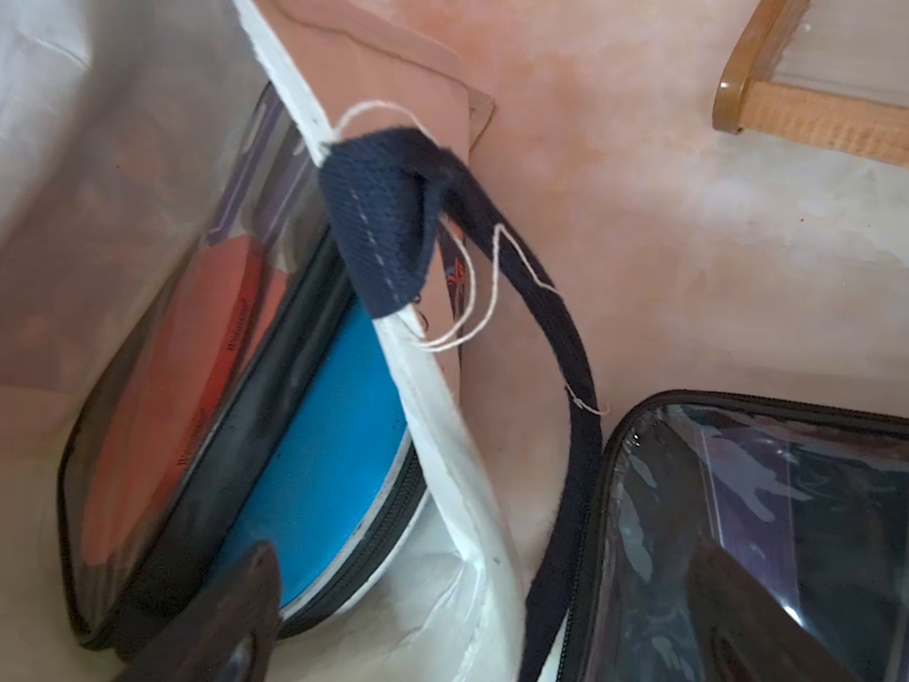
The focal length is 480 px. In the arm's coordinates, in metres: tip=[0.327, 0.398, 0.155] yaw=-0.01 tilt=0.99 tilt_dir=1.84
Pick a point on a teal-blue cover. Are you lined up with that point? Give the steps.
Teal-blue cover: at (321, 446)
Where the gripper would land, going straight down: (593, 566)
Gap right in the image ≈ -0.099 m
Gap up in the image ≈ 0.041 m
Image right, in the arm's axes = (cos(yaw), sin(yaw)) = (cos(-0.01), sin(-0.01)) = (1.000, -0.010)
Image up, in the arm's axes = (-sin(yaw), cos(yaw)) = (0.010, 1.000)
Move = gap right * image right + gap up * image up = -0.099 * (1.000, -0.010) + 0.041 * (0.010, 1.000) = (-0.099, 0.042) m
Target = tip + move = (0.327, 0.398) + (-0.099, 0.042) = (0.228, 0.440) m
Length of the move = sqrt((-0.099)^2 + 0.042^2) = 0.108 m
Lined up (within 0.02 m)? 0.108 >= 0.02, so no
